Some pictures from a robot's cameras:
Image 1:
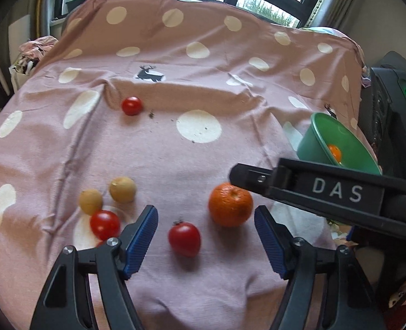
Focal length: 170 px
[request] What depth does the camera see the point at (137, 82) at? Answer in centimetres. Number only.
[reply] 22.6
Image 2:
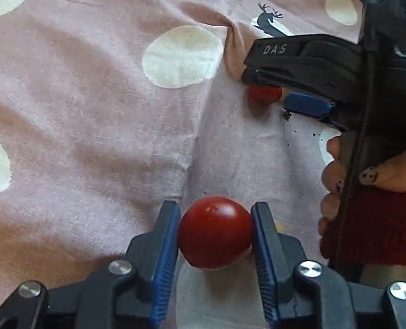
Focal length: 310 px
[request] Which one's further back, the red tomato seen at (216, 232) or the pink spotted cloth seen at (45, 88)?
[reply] pink spotted cloth
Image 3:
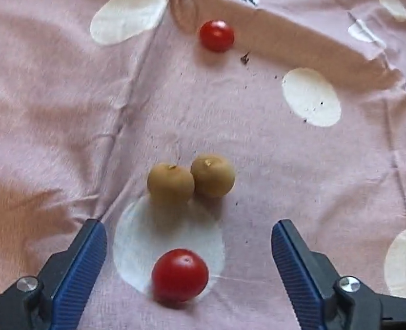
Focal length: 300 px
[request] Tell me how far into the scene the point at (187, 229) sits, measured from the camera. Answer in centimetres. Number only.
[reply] 17.5
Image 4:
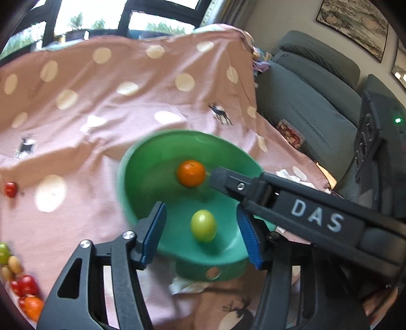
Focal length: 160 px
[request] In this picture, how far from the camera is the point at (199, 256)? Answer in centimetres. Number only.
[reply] 18.0
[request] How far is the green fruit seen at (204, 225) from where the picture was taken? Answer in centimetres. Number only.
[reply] 17.0
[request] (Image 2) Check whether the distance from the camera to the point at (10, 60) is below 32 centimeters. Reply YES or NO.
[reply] YES
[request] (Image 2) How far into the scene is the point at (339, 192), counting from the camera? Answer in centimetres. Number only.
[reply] 14.7
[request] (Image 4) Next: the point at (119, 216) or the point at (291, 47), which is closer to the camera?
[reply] point at (119, 216)
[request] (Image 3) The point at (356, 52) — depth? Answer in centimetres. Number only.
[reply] 27.4
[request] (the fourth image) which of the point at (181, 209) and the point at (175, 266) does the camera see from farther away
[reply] point at (181, 209)
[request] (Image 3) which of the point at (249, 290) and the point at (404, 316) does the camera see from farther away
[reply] point at (249, 290)
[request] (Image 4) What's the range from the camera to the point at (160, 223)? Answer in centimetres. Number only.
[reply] 9.5
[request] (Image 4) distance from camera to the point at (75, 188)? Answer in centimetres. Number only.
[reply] 18.2
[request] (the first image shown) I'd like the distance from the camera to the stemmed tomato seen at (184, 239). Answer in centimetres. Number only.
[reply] 12.3
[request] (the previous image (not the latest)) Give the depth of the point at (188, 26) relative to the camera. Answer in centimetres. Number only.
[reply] 24.8
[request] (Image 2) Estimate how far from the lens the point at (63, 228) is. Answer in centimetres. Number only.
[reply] 13.4
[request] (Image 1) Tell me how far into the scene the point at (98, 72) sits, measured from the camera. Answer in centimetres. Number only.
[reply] 24.5
